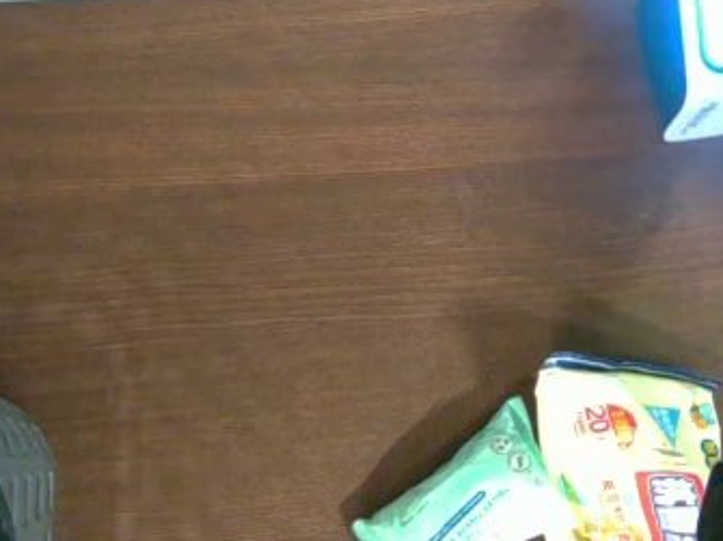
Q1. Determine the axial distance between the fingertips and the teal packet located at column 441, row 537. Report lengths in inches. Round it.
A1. ~9 inches

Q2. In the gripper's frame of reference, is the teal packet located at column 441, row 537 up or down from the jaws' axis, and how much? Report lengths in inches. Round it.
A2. down by 10 inches

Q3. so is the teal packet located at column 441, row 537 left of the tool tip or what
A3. no

